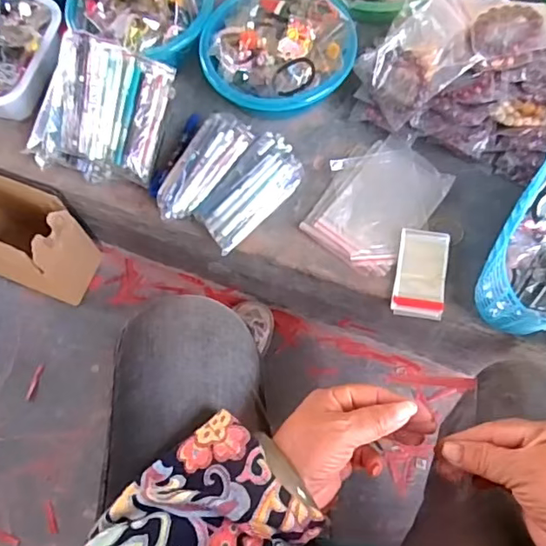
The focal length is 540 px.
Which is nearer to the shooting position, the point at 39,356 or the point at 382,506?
the point at 382,506

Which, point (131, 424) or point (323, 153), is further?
point (323, 153)

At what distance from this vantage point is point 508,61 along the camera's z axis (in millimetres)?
752

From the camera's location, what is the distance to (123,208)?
817mm

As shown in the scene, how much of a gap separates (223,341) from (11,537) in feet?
2.070

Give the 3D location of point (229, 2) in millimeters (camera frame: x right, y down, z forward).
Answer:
(-67, -412, 863)

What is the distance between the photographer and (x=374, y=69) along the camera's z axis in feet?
2.596

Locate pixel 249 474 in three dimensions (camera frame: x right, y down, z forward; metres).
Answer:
(-0.015, 0.128, 0.336)

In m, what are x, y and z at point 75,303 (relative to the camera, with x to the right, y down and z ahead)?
(-0.344, 0.055, 0.948)

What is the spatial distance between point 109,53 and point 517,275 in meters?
0.603

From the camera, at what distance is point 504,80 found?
75.3 centimetres

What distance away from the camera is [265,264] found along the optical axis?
0.781 meters

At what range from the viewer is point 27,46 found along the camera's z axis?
2.769ft

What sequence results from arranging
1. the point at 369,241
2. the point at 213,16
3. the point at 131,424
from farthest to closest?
the point at 213,16
the point at 369,241
the point at 131,424

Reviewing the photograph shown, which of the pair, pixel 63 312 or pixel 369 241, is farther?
pixel 63 312

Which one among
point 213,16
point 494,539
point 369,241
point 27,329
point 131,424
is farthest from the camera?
point 27,329

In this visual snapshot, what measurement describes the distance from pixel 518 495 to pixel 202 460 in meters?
0.207

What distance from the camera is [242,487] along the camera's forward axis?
1.092 ft

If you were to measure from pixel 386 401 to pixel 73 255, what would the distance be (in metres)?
0.657

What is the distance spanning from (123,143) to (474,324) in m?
0.538

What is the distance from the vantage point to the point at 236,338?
42.6cm

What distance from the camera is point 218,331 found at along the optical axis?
0.419m

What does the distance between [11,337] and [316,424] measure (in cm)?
75.0
